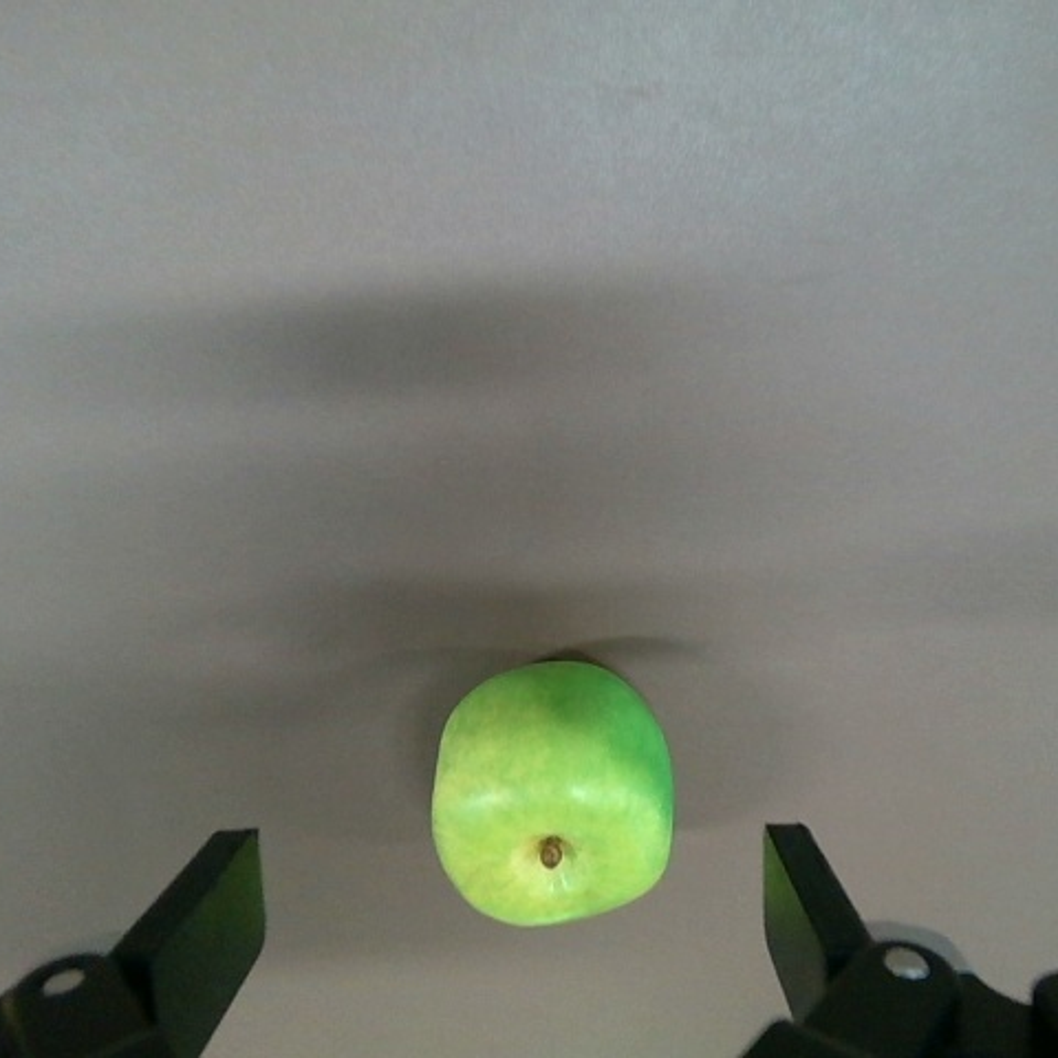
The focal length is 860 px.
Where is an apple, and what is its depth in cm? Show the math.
Position in the image: (552, 792)
Edges: (553, 662), (553, 922)
Size in the image = 922 - 662 = 260 px
Real size ~ 8.0 cm
Distance from the camera = focal length * real size / size in the image = 860 * 8.0 / 260 = 26.5 cm
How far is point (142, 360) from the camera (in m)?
0.269
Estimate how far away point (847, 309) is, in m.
0.254
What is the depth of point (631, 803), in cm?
24.9
